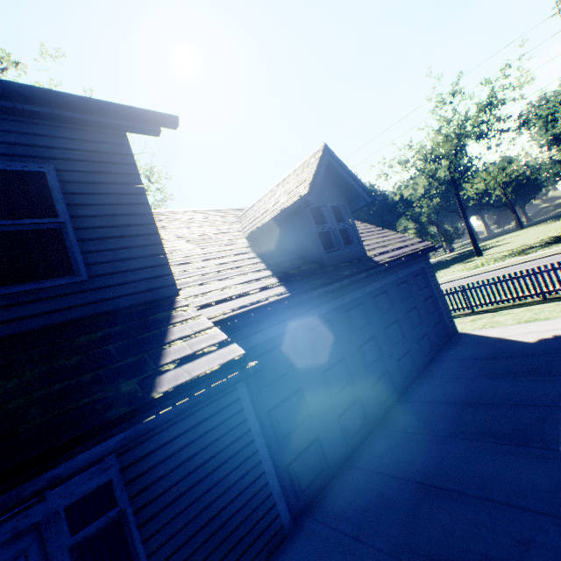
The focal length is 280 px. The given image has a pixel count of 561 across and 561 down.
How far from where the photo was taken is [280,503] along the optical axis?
171 inches

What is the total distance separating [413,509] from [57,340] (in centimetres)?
511

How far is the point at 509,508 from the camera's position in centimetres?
351

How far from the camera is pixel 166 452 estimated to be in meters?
3.59

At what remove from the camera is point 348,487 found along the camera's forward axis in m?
4.82

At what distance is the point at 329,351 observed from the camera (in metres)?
6.06

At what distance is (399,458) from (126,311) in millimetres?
5232

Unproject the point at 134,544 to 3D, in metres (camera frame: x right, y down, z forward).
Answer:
(-1.65, 2.98, 3.17)

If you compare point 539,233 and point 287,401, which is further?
point 539,233

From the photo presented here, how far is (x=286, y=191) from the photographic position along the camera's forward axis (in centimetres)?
778

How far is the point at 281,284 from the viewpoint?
5.74 meters

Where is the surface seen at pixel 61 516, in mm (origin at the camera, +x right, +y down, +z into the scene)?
(-2216, 2393, 2842)

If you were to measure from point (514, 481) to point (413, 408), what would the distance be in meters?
2.75

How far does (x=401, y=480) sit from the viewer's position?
15.0 feet

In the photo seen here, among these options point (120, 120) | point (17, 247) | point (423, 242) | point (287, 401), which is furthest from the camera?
point (423, 242)

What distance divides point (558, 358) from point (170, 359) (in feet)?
27.5

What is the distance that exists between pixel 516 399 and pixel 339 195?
6.44 metres

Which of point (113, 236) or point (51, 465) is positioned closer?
point (51, 465)

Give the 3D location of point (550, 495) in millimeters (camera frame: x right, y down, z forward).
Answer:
(3356, 2679, 3492)

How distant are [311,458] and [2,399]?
4.49 meters

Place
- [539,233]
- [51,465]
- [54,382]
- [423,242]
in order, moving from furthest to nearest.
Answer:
[539,233], [423,242], [54,382], [51,465]

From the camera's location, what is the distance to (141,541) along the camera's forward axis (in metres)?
3.19

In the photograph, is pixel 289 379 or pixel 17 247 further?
pixel 289 379
